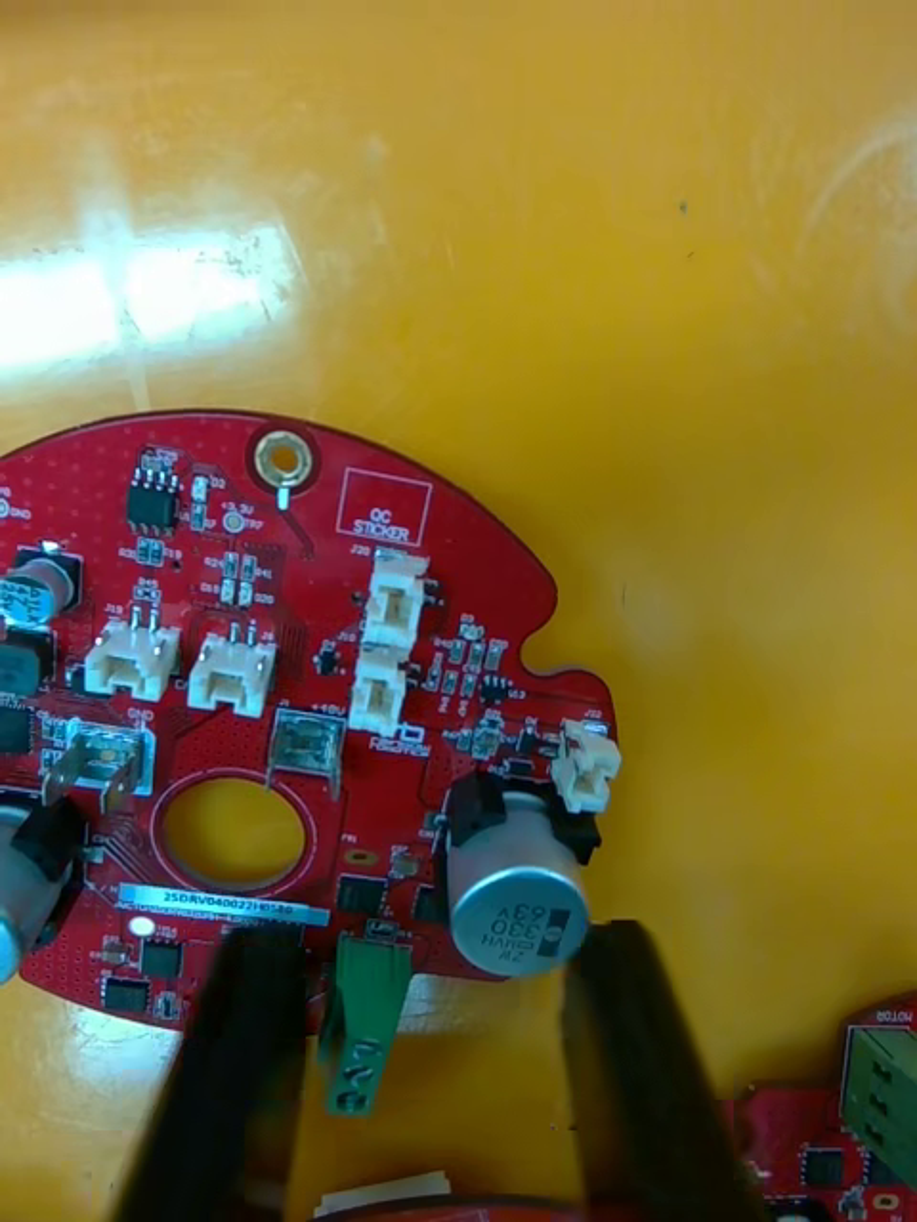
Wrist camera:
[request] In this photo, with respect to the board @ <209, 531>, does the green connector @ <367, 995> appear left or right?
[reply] right
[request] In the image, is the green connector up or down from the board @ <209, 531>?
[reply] down
